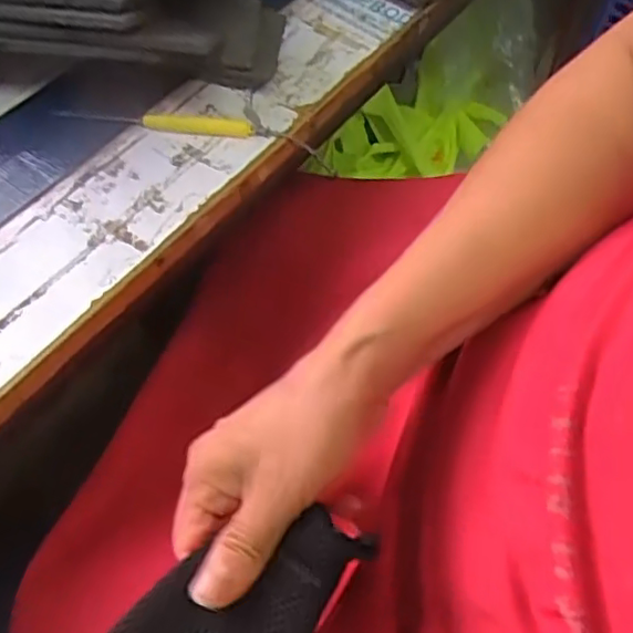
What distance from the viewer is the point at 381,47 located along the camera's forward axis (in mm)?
506

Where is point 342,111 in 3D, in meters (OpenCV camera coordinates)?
(0.020, -0.157, 0.512)

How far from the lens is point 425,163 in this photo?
106.5 centimetres

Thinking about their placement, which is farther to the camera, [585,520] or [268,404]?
[268,404]

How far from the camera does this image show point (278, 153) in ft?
1.531

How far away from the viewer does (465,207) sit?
0.331 m

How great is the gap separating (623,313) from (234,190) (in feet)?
0.862

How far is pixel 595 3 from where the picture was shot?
3.794ft

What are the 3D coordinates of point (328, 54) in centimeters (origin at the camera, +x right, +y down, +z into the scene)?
(0.9, -19.9, 50.9)

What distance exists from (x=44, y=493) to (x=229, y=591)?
63.2cm

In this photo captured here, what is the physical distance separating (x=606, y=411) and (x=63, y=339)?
287mm

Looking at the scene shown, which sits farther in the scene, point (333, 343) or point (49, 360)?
point (49, 360)

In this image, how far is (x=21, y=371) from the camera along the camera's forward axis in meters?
0.372

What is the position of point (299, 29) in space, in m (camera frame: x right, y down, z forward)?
(-0.013, -0.224, 0.522)

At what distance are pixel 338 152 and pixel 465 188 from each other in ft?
2.259

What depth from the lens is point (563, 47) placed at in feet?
3.941

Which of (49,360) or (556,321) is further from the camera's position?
(49,360)

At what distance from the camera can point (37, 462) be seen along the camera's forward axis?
2.689 ft

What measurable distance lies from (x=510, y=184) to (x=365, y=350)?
112 millimetres

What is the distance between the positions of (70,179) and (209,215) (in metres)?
0.095

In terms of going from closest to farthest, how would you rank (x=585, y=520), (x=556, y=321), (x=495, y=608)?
(x=585, y=520) → (x=495, y=608) → (x=556, y=321)

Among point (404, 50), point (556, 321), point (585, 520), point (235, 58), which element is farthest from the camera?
point (404, 50)

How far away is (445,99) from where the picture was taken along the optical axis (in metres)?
1.042
